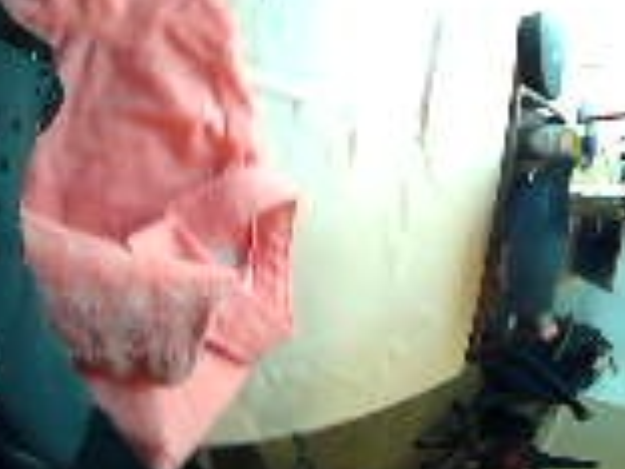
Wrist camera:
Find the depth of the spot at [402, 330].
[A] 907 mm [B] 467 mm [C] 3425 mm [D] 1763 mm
[B]

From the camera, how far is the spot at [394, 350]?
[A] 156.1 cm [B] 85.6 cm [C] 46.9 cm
[C]

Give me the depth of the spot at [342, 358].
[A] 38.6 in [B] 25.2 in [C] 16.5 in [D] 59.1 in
[C]

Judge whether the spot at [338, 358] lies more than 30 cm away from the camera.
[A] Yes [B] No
[A]

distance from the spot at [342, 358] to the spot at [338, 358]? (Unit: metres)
0.006 m.

